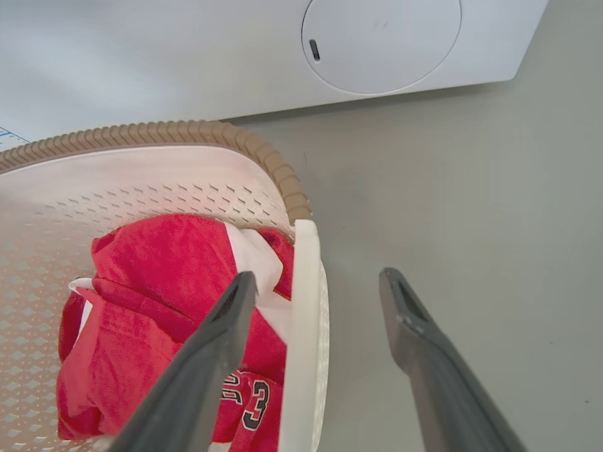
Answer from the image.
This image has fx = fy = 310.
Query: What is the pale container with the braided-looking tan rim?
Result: A laundry basket
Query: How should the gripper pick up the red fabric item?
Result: Pinch a loose fold of the cloth and lift it slowly so it doesn't snag on anything.
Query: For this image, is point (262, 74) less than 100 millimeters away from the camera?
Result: No.
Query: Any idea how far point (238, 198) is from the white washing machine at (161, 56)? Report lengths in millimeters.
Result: 125
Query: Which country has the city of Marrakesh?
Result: Morocco
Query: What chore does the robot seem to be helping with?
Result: Doing the laundry
